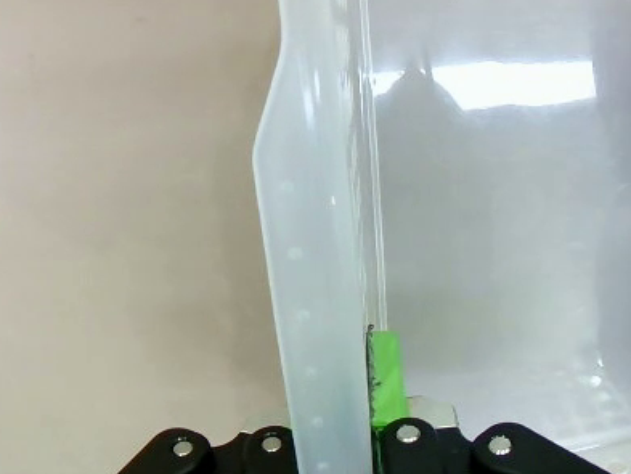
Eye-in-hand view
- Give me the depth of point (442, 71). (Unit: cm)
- It's roughly 15.4cm from the lens.
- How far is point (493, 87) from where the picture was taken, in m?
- Point (493, 87) sits about 0.156m away.
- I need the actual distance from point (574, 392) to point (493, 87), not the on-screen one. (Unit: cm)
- approx 11.3cm
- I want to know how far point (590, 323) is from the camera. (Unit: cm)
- Maybe 18.2cm.
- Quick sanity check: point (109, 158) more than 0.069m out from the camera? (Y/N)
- Y
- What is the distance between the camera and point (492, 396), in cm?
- The depth is 18.9cm.
